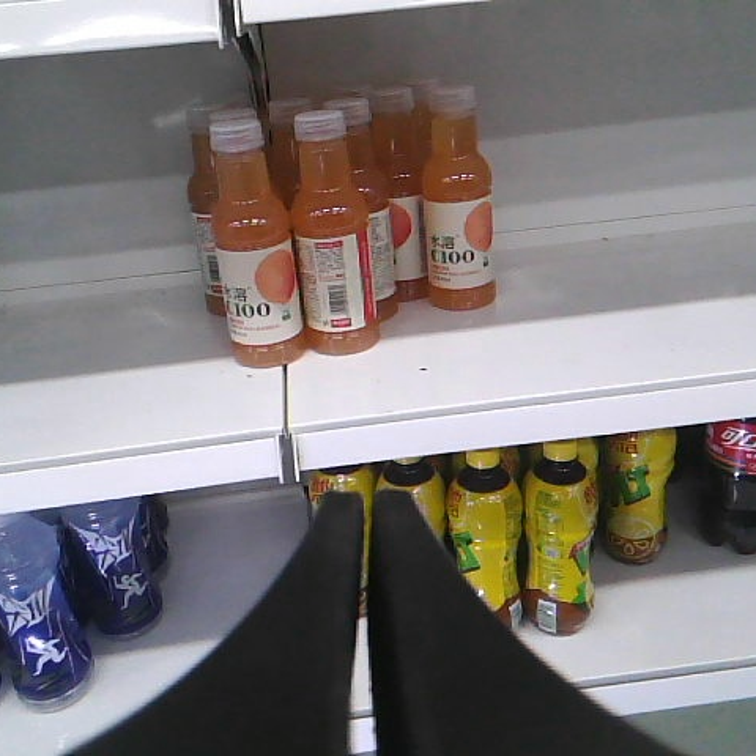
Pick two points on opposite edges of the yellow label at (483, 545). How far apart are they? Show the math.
Physical span ~ 5.7 cm
Endpoints: (454, 545), (517, 545)
Span in pixels = 517 - 454 = 63 px
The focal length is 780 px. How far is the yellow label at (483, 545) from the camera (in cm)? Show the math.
Depth = focal length * physical span / span in pixels = 780 * 5.7 / 63 = 70.6 cm
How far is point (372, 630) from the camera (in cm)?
10.8
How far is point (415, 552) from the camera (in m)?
0.095
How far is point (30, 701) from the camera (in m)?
0.719
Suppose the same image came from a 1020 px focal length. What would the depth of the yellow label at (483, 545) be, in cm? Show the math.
Depth = focal length * physical span / span in pixels = 1020 * 5.7 / 63 = 92.3 cm
